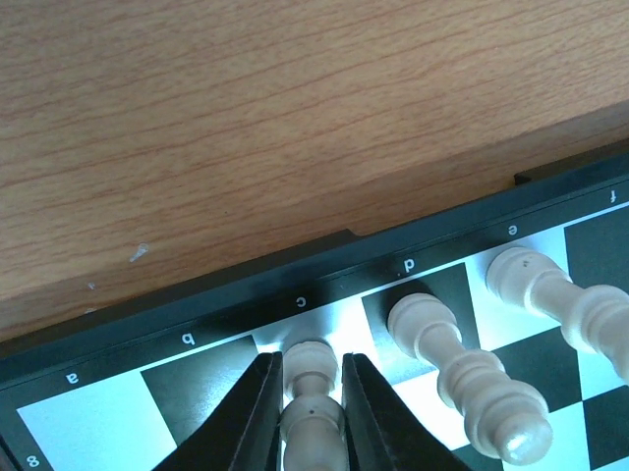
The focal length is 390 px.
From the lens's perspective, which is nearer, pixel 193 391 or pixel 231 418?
pixel 231 418

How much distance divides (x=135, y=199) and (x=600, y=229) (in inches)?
5.34

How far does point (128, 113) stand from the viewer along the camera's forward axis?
10.2 centimetres

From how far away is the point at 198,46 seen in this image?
0.329 ft

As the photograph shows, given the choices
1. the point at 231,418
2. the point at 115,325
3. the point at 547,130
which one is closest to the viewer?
the point at 231,418

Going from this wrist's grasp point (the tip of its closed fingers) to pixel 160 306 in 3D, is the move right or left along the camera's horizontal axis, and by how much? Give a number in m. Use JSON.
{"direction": "left", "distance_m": 0.040}

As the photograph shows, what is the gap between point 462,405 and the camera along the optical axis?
0.074m

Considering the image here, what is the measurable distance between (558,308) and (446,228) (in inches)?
1.29

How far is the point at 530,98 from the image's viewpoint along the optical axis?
0.117m

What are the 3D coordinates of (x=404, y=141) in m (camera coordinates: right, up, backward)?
(0.028, 0.029, -0.115)

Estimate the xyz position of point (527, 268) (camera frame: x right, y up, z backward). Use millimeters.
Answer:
(57, -8, -100)

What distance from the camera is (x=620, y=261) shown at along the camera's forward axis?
0.384 feet

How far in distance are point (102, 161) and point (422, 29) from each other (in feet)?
0.315

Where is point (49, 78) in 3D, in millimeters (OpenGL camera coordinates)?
(-67, 41, -97)

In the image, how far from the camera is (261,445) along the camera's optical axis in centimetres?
6.8

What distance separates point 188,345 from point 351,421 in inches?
1.89

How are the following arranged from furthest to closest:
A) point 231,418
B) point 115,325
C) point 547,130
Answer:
1. point 547,130
2. point 115,325
3. point 231,418

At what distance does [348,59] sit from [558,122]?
0.233ft

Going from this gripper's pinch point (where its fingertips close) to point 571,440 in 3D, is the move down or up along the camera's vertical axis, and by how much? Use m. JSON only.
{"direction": "down", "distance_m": 0.036}

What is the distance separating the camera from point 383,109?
0.366 ft

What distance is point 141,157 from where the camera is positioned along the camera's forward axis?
0.344ft

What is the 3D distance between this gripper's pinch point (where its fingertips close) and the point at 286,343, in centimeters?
1.5

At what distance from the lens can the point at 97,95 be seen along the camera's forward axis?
0.100 m

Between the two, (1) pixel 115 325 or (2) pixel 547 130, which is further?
(2) pixel 547 130

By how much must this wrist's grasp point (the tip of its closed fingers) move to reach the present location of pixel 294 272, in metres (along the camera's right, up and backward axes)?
(-0.005, 0.025, -0.008)

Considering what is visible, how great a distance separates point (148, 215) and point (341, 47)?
72mm
